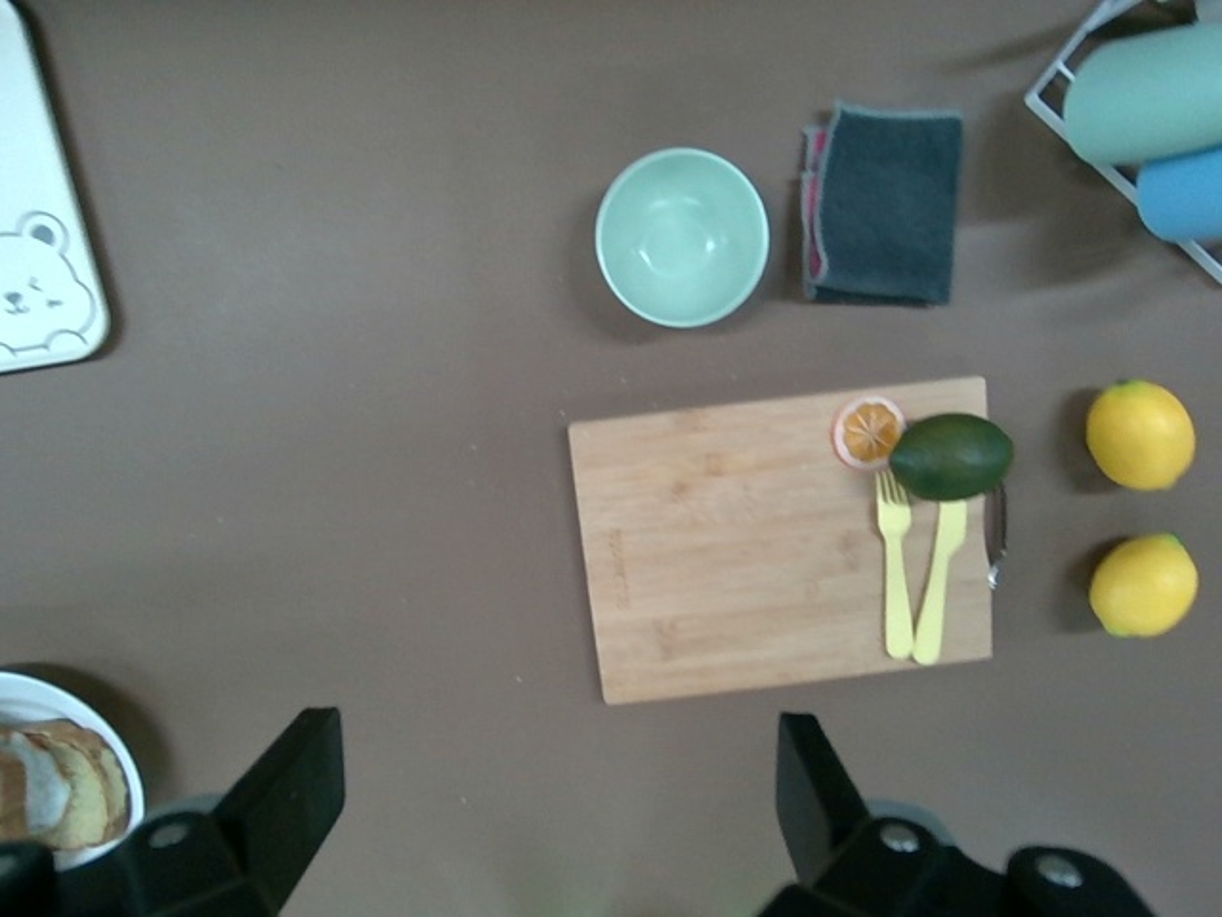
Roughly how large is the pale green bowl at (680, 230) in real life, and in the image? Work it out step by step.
Physical size ~ 12.1 cm
Edges: (620, 175), (743, 298)
Apparent size = sqrt((743 - 620)**2 + (298 - 175)**2) = 174 px
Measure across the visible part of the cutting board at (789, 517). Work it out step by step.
Physical size ~ 23.9 cm
Edges: (775, 400), (809, 681)
Apparent size = sqrt((809 - 775)**2 + (681 - 400)**2) = 283 px
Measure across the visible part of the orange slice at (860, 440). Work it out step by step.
Physical size ~ 5.9 cm
Edges: (847, 464), (884, 397)
Apparent size = sqrt((884 - 847)**2 + (464 - 397)**2) = 77 px
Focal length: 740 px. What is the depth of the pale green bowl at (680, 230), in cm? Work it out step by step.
Depth = focal length * physical size / apparent size = 740 * 12.1 / 174 = 51.5 cm
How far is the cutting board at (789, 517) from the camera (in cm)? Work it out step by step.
Depth = focal length * physical size / apparent size = 740 * 23.9 / 283 = 62.5 cm
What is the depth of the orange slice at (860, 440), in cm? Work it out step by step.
Depth = focal length * physical size / apparent size = 740 * 5.9 / 77 = 56.7 cm
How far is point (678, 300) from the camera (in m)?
0.552
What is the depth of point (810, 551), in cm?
59.8
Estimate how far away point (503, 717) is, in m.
0.635
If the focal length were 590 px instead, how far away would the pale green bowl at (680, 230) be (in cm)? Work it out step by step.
Depth = focal length * physical size / apparent size = 590 * 12.1 / 174 = 41.0 cm
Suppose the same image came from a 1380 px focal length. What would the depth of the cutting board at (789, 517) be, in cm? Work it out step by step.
Depth = focal length * physical size / apparent size = 1380 * 23.9 / 283 = 116.5 cm
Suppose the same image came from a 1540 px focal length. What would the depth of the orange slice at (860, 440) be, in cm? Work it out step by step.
Depth = focal length * physical size / apparent size = 1540 * 5.9 / 77 = 118.0 cm
